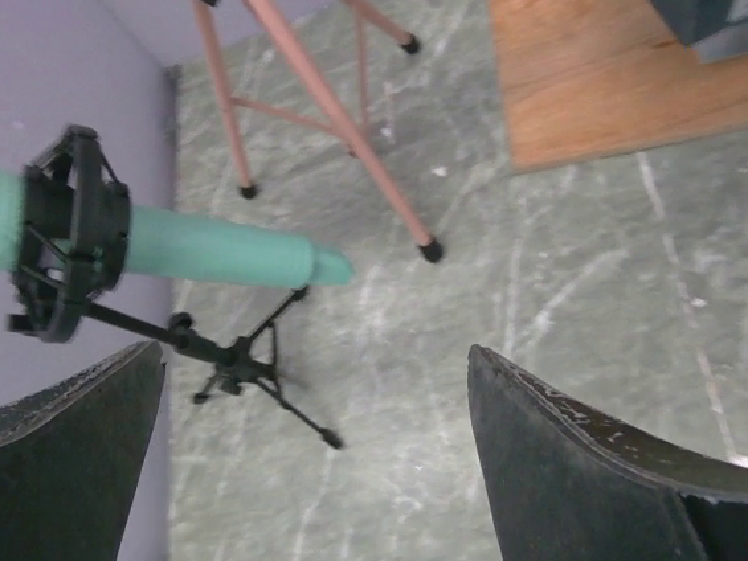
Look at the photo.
Operator: In the image, does the small black tripod at (232, 355) appear up or down from the mint tube at (175, 249)?
Robot: down
Operator: Which side of the small black tripod at (232, 355) are the jaws on in the picture, left or right?
Robot: right
Operator: Can you say whether the mint tube at (175, 249) must move left to come in line with the gripper, which is not moving?
Robot: No.
